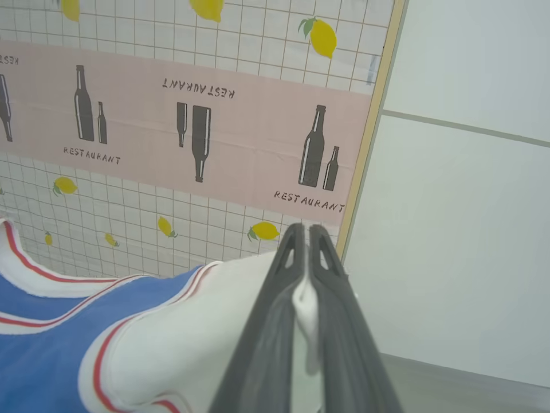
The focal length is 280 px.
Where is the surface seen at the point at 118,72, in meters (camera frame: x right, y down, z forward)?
(-0.368, -0.316, 0.685)

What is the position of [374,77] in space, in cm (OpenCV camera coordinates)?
(20.6, -26.7, 56.4)

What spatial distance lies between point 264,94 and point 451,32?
48.8cm

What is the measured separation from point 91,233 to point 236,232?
0.460 metres

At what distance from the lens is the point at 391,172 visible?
2.595 feet

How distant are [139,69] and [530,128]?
98.9 cm

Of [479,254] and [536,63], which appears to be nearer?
[536,63]

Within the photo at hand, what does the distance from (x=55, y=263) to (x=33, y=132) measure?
1.360 feet

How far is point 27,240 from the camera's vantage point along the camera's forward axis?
956mm

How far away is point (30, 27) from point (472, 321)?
59.23 inches

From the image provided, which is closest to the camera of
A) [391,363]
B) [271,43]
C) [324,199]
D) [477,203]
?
[271,43]

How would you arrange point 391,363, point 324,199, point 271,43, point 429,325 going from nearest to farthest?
point 271,43, point 324,199, point 429,325, point 391,363

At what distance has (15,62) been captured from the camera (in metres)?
0.739

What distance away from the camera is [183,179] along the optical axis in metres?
0.741

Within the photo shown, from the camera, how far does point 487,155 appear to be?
717mm

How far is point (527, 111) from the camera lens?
66.1 centimetres

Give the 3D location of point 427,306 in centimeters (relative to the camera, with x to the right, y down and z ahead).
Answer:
(50.7, 33.0, 89.7)

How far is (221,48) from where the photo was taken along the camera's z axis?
61.4cm

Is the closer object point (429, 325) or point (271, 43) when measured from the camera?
point (271, 43)

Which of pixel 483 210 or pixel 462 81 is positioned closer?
pixel 462 81

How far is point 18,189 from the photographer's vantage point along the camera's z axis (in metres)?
0.885

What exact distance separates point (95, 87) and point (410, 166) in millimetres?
843

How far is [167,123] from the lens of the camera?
2.296 ft
